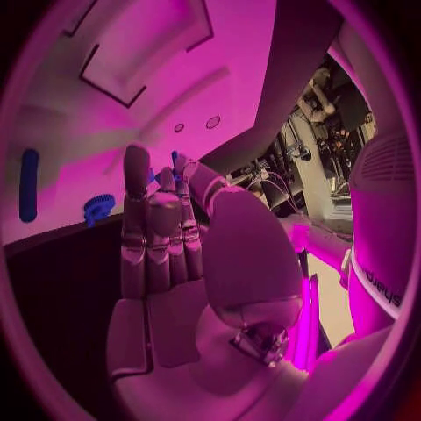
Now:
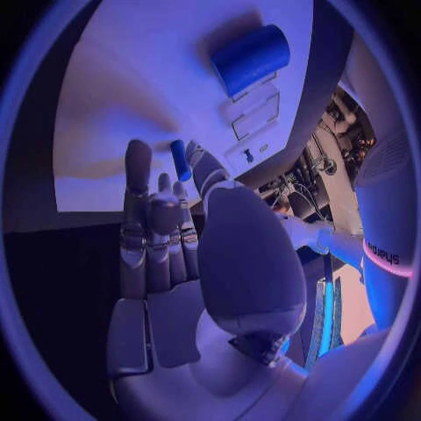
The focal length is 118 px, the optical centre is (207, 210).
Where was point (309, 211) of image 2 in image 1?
[282, 199]
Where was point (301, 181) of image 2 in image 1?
[274, 168]
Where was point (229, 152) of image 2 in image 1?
[145, 134]
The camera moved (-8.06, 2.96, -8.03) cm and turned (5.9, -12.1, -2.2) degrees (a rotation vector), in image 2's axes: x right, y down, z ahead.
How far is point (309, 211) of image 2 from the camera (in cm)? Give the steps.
In image 1: (282, 199)
Lens distortion: too large to triangulate
Depth by eye ≈ 111.2 cm
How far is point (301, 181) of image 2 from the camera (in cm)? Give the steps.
In image 1: (274, 168)
Lens distortion: too large to triangulate
Depth by eye ≈ 58.3 cm
